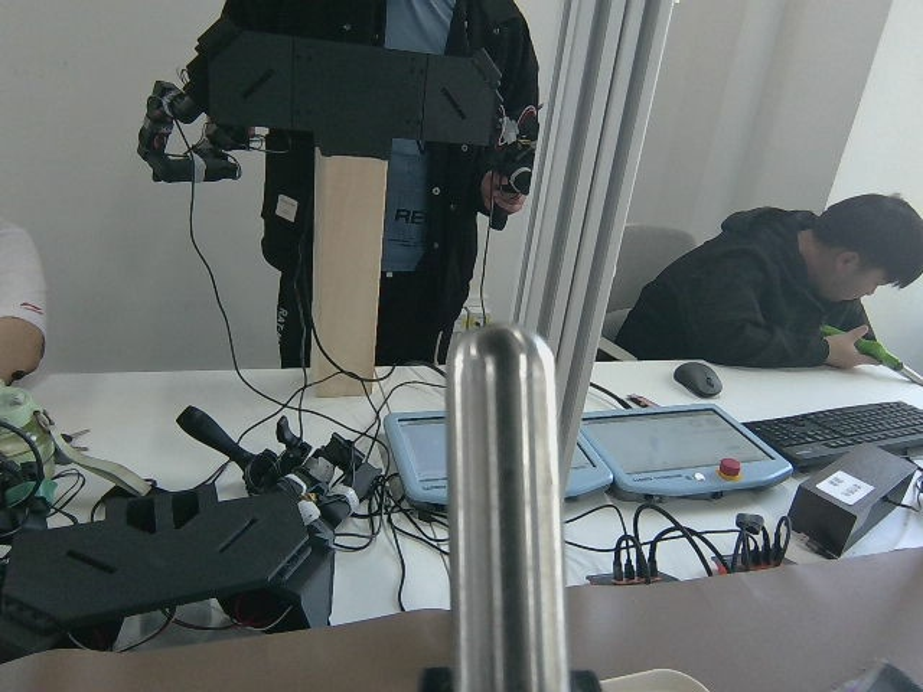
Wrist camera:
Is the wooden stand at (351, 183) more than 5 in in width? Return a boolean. false
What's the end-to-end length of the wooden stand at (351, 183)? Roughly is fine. Approximately 15 in.
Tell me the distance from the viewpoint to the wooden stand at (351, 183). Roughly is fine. Around 39 in.
